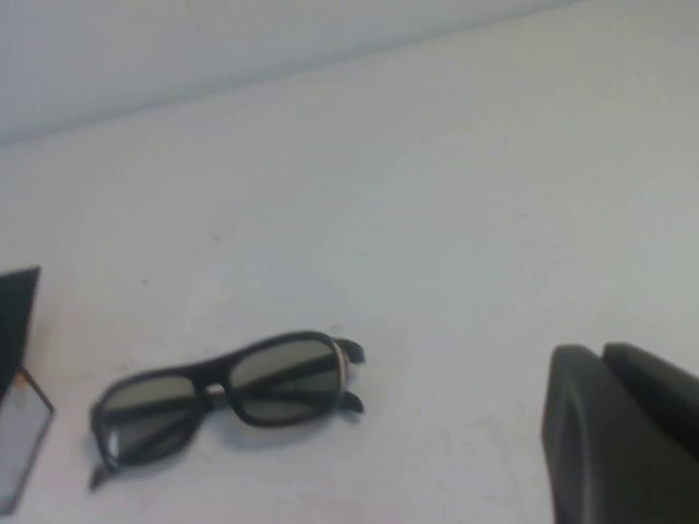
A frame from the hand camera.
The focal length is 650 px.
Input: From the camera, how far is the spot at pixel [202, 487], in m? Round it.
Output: Close to 0.32 m.
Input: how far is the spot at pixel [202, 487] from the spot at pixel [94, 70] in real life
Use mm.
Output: Straight line: 474 mm.
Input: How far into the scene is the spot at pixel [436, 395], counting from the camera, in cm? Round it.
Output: Approximately 33 cm.
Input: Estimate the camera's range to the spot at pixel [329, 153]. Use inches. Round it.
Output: Looks like 22 in.
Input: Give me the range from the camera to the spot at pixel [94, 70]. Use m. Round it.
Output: Roughly 0.64 m from the viewpoint.
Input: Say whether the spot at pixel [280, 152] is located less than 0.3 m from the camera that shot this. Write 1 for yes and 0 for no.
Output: 0
